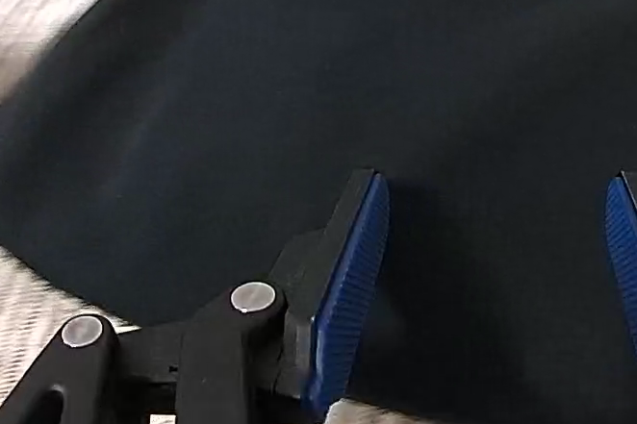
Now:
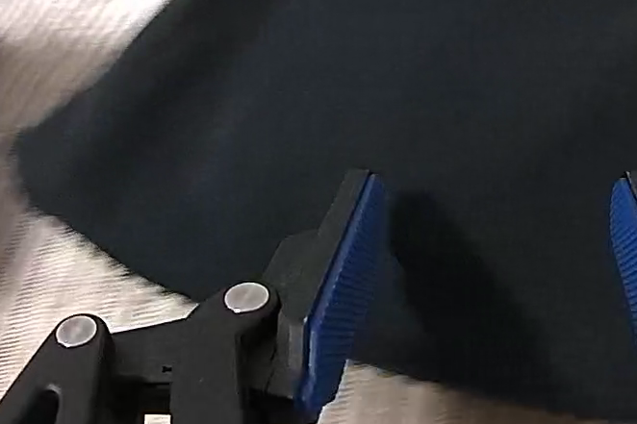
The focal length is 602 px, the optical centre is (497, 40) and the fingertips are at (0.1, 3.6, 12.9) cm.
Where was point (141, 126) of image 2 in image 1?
[58, 130]
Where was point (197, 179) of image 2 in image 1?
[111, 188]
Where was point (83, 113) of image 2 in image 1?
[10, 121]
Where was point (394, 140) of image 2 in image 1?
[319, 139]
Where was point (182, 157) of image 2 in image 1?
[94, 161]
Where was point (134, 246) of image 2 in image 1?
[50, 257]
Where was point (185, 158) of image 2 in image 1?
[97, 162]
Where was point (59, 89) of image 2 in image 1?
out of view
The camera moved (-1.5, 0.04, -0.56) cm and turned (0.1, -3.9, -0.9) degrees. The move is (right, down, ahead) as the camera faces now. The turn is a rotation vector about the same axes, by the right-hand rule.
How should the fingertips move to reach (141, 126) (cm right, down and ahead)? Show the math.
Match in image 1: (58, 130)
Lens distortion: too large to triangulate
Depth ≈ 15.9 cm
Right of the camera ≈ -10.8 cm
Down from the camera ≈ 2.6 cm
From the fingertips = (right, down, depth) - fingertips = (-10.8, 2.6, 15.9) - (0.1, 3.6, 12.9) = (-10.9, -1.0, 3.0) cm
Between the fingers? no
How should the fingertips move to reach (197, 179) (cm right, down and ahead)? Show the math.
Match in image 1: (111, 188)
Lens distortion: too large to triangulate
Depth ≈ 15.3 cm
Right of the camera ≈ -8.5 cm
Down from the camera ≈ 3.9 cm
From the fingertips = (right, down, depth) - fingertips = (-8.5, 3.9, 15.3) - (0.1, 3.6, 12.9) = (-8.6, 0.3, 2.4) cm
Between the fingers? no
